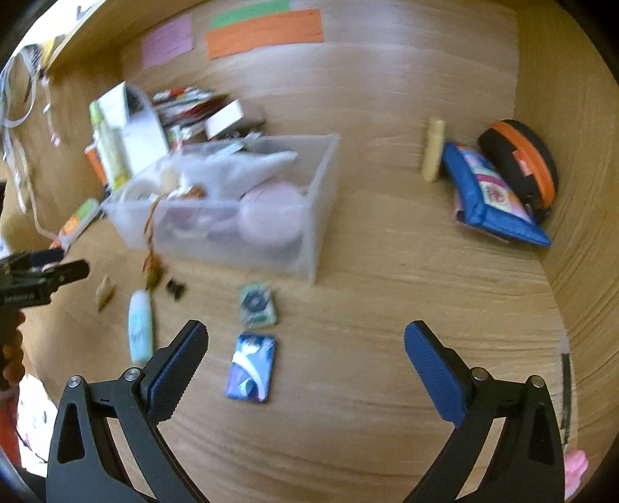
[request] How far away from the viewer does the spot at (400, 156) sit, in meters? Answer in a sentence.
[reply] From the viewpoint of this photo, the spot at (400, 156) is 0.352 meters away.
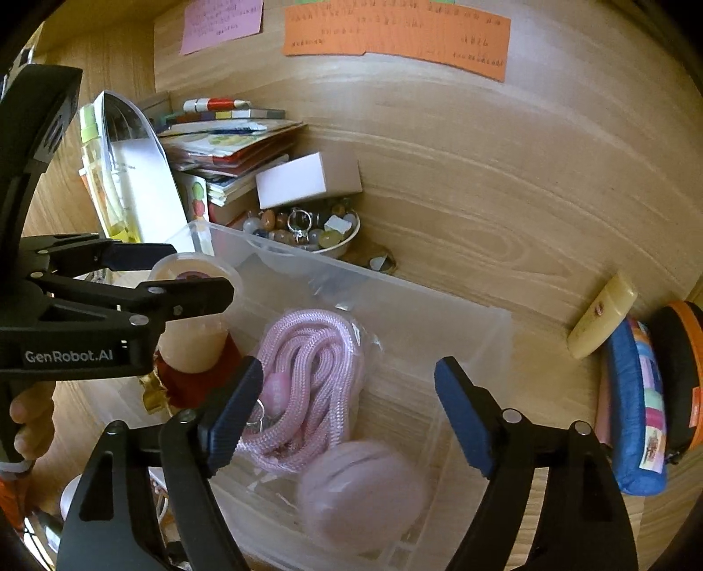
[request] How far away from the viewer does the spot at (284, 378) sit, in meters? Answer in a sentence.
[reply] From the viewpoint of this photo, the spot at (284, 378) is 0.163 meters away.
